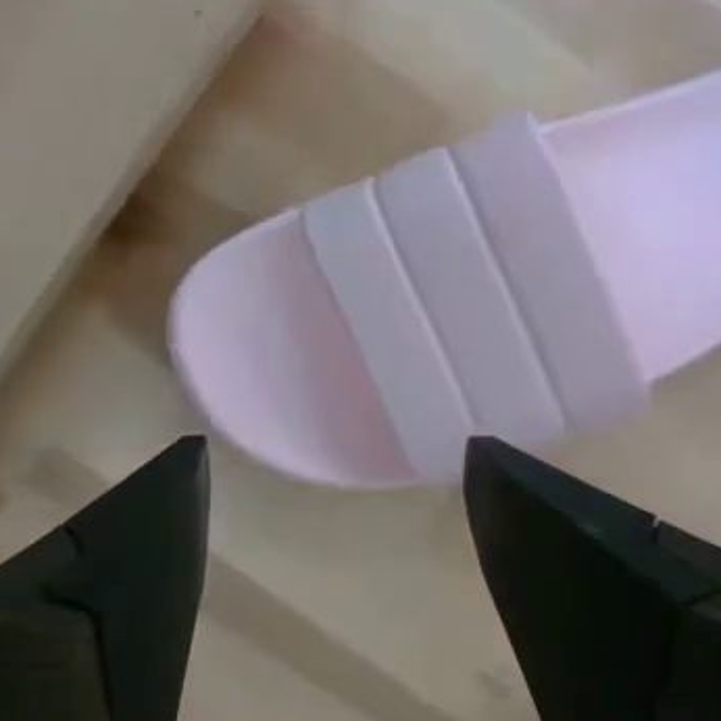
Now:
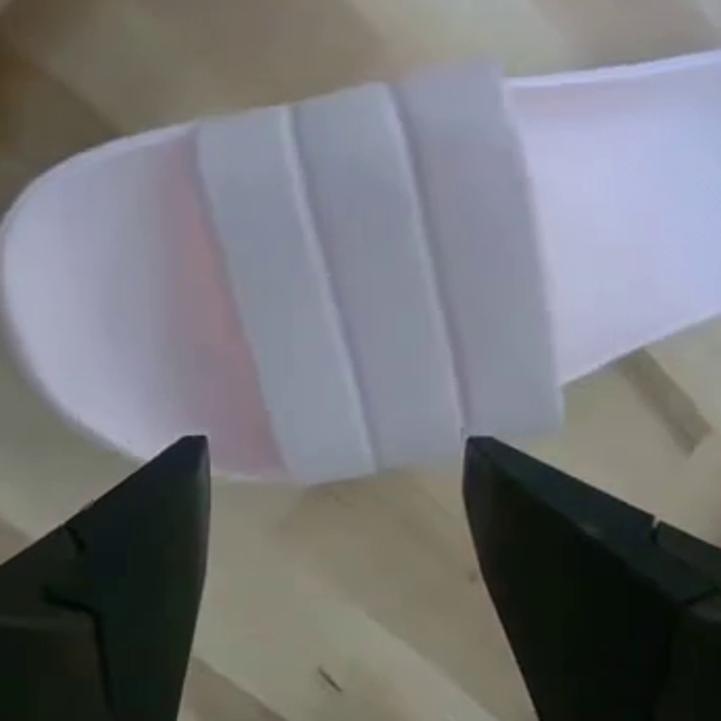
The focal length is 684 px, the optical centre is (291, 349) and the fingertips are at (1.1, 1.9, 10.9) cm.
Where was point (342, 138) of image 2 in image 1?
[414, 195]
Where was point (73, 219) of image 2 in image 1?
[226, 293]
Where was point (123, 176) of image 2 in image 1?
[255, 253]
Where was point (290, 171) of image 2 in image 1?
[380, 230]
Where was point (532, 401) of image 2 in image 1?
[620, 396]
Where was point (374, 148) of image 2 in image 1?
[442, 199]
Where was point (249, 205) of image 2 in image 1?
[352, 255]
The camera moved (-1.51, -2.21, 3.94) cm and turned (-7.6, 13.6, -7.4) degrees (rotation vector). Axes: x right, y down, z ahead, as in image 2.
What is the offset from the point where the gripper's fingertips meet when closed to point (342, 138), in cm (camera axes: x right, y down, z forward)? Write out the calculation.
In image 1: (414, 195)
Lens distortion: small
With the camera's turn undone = (414, 195) rotated by (7.6, -13.6, 7.4) degrees = (277, 107)
Parallax in x = 277 − 342 = -65 px
Pixels from centre = 277 − 291 = -14 px
Depth = (focal length × move right − pixels from centre × move ahead) ÷ parallax = (684 × (-1.51) − (-14) × 3.94) ÷ (-65) = (-1032.84 − (-55.16)) ÷ (-65) = -977.68 ÷ (-65) = 15.0 cm
Right of the camera = (x − centre x) × depth ÷ focal length = (342 − 291) × 15.0 ÷ 684 = 1.1 cm
Down from the camera = (y − centre y) × depth ÷ focal length = (138 − 349) × 15.0 ÷ 684 = -4.6 cm
From the fingertips = (right, down, depth) − fingertips = (1.1, -4.6, 15.0) − (1.1, 1.9, 10.9) = (0.0, -6.5, 4.1) cm
Between the fingers? no
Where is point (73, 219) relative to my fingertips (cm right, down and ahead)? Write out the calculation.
In image 1: (226, 293)
Lens distortion: small
With the camera's turn undone = (226, 293) rotated by (7.6, -13.6, 7.4) degrees = (67, 175)
Parallax in y = 175 − 219 = -44 px
Pixels from centre = 175 − 349 = -174 px
Depth = (focal length × move down − pixels from centre × move ahead) ÷ parallax = (684 × (-2.21) − (-174) × 3.94) ÷ (-44) = (-1511.64 − (-685.56)) ÷ (-44) = -826.08 ÷ (-44) = 18.8 cm
Right of the camera = (x − centre x) × depth ÷ focal length = (73 − 291) × 18.8 ÷ 684 = -6.0 cm
Down from the camera = (y − centre y) × depth ÷ focal length = (219 − 349) × 18.8 ÷ 684 = -3.6 cm
From the fingertips = (right, down, depth) − fingertips = (-6.0, -3.6, 18.8) − (1.1, 1.9, 10.9) = (-7.1, -5.5, 7.9) cm
Between the fingers? no
